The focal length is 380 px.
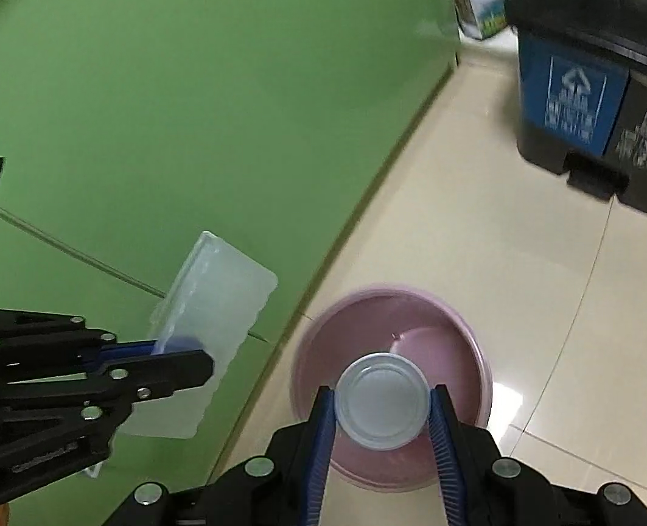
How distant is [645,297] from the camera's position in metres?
0.488

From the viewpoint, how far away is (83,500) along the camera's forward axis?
37.2 cm

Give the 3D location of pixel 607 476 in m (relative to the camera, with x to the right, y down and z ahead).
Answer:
(0.454, 0.342, 0.404)

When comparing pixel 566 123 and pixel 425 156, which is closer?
pixel 566 123

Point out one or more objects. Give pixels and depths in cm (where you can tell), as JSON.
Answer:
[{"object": "box", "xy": [209, 313]}, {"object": "small white plastic cup", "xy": [381, 402], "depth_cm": 11.1}]

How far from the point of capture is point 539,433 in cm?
48.6

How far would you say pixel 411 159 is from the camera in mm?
785

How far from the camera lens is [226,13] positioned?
12.94 inches

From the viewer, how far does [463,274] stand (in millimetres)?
643

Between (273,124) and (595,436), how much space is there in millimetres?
683

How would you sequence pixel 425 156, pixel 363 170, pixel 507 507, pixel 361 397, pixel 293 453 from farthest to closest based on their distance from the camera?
1. pixel 425 156
2. pixel 363 170
3. pixel 361 397
4. pixel 293 453
5. pixel 507 507

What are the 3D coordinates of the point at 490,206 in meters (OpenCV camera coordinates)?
(0.320, -0.118, 0.677)

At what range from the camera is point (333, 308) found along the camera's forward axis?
1.053 feet

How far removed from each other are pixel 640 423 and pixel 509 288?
1.138 feet

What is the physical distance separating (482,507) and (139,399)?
0.411 feet

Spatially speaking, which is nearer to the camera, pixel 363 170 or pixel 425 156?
pixel 363 170

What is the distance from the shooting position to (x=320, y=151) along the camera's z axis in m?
0.568

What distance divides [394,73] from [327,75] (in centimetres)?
20.0
